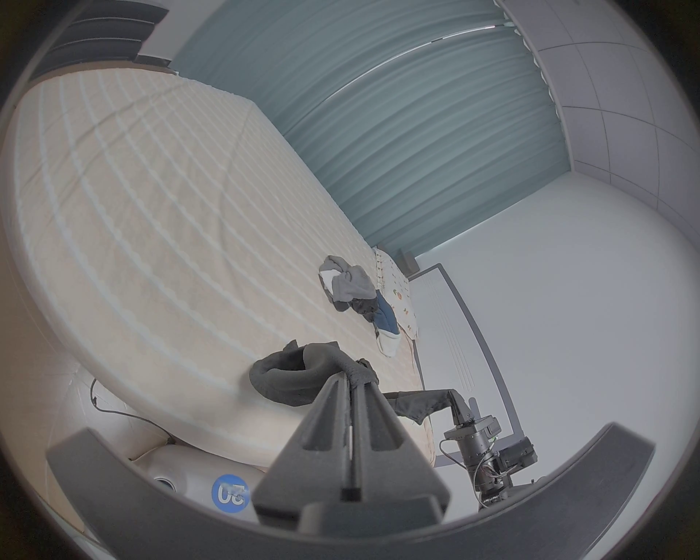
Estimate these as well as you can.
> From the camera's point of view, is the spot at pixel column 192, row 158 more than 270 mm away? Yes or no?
Yes.
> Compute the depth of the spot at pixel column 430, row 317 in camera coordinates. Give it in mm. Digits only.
1288
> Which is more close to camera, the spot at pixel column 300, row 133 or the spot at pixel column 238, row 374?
spot at pixel column 238, row 374
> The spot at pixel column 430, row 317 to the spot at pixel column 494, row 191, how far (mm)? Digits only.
1413
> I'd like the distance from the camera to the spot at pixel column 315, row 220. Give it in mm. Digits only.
871
